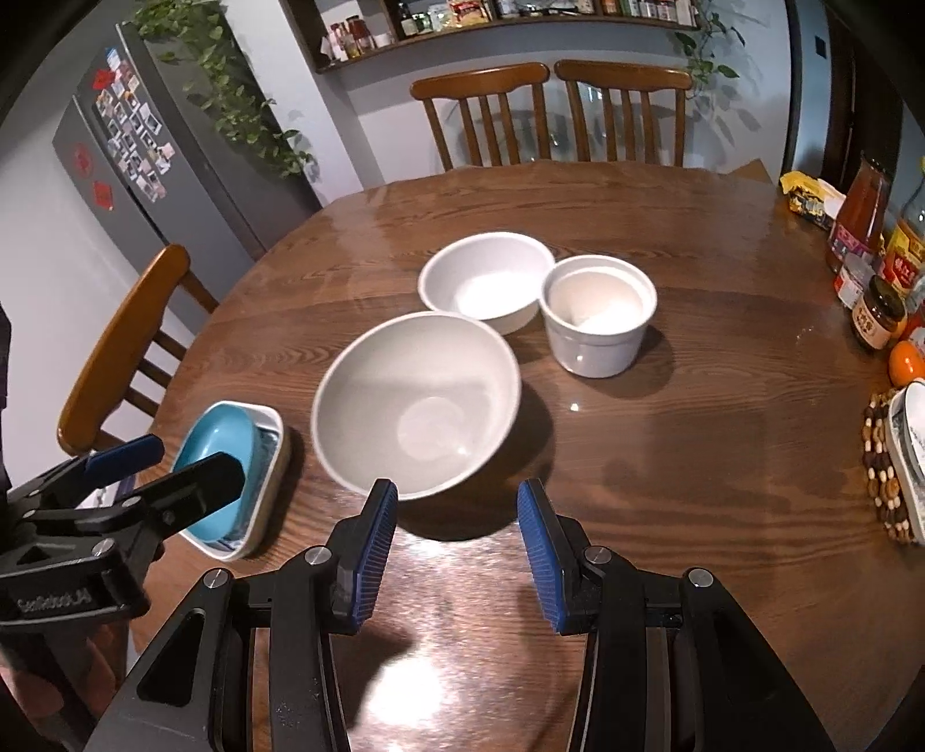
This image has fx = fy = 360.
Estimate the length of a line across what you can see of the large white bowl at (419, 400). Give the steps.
Actual span ≈ 13.9 cm
Edge pixels: (318, 457), (513, 354)
Span in pixels = √((513 - 318)² + (457 - 354)²) = 221 px
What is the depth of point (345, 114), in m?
0.995
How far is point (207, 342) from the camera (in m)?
0.445
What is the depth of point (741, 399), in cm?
21.5
